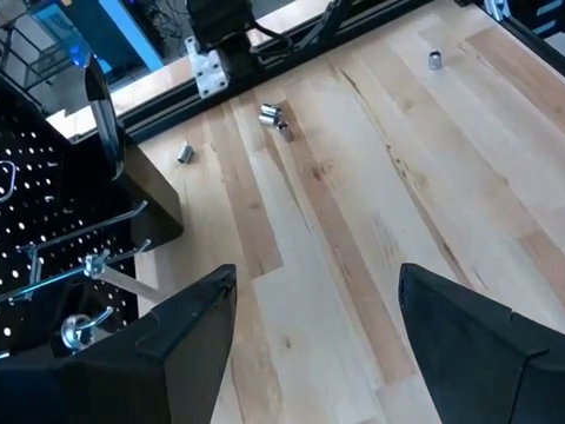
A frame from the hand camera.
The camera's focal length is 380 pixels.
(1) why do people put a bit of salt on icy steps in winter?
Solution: salt lowers the freezing point of water, so it helps the ice melt and makes the steps less slippery.
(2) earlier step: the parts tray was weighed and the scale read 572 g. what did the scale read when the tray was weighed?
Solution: it read 572 g.
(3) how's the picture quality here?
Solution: it's evenly lit and clear enough to make things out, though a bit soft and low-res.
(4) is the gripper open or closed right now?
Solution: open, holding nothing
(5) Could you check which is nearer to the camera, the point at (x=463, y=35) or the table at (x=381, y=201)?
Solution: the table at (x=381, y=201)
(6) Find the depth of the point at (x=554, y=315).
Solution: 33.8 cm
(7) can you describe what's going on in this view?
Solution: a black two-fingered gripper is pointed at a wooden work surface with a few small shiny metal cylinders on it. on the left there's a black pegboard with metal hooks, and a black rail runs along the far side of the surface.
